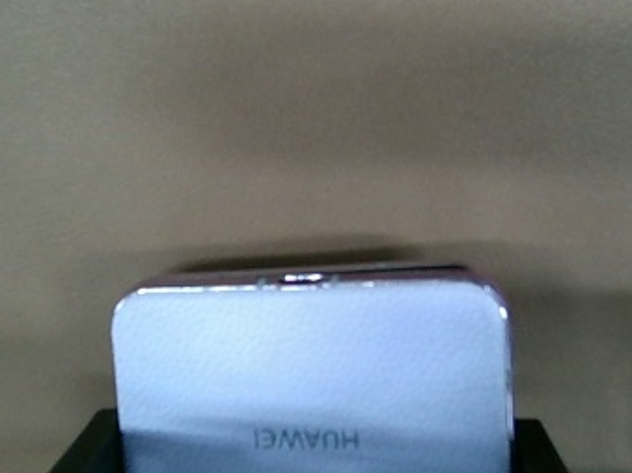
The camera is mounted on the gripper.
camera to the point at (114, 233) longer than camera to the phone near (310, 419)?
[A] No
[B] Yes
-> B
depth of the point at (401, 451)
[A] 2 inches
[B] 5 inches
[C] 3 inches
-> B
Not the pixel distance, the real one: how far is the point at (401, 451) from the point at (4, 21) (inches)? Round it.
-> 4 inches
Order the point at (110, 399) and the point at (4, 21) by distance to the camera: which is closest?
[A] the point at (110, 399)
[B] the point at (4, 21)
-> B
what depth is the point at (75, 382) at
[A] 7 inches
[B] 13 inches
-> A
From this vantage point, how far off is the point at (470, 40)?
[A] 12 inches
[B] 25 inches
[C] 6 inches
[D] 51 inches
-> C
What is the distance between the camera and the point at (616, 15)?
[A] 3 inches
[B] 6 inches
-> B
